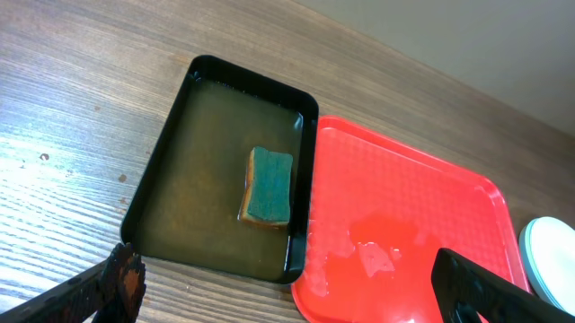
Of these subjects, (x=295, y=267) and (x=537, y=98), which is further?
(x=537, y=98)

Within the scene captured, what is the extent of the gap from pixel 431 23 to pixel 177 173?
0.585 metres

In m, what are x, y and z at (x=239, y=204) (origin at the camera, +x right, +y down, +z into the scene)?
(-0.060, 0.051, 0.354)

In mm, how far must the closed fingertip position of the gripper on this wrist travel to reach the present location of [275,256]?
260

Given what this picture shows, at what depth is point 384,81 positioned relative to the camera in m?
0.589

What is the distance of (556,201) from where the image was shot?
0.639 meters

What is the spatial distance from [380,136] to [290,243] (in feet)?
0.805

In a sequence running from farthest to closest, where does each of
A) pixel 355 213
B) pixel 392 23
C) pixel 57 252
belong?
pixel 392 23, pixel 355 213, pixel 57 252

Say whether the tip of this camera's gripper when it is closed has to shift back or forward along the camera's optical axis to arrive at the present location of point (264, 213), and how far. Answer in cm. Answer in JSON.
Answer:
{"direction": "forward", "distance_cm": 23.5}

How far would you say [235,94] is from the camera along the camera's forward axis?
16.76 inches

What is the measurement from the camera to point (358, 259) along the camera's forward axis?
38.3cm

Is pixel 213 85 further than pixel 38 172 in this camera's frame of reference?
Yes

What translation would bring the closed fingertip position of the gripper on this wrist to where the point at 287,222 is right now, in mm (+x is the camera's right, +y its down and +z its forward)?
(0, 37, 246)

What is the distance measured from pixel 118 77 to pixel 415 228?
1.535 feet

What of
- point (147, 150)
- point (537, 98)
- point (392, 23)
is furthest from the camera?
point (537, 98)

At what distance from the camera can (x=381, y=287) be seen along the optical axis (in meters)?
0.378

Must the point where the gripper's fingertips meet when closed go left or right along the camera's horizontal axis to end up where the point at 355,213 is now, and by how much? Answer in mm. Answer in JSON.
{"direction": "right", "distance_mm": 95}

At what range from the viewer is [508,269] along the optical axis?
1.580 feet

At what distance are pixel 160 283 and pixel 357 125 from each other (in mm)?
354

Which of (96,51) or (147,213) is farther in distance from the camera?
(96,51)

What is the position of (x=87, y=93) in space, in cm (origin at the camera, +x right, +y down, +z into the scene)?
(-24.0, -8.2, 34.4)

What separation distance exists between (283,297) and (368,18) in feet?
1.850

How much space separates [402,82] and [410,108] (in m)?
0.069

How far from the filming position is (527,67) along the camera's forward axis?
65.7cm

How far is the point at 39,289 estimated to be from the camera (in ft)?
0.823

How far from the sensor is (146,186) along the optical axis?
31.3 cm

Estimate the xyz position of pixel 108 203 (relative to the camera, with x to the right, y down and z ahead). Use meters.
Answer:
(-0.188, 0.043, 0.301)
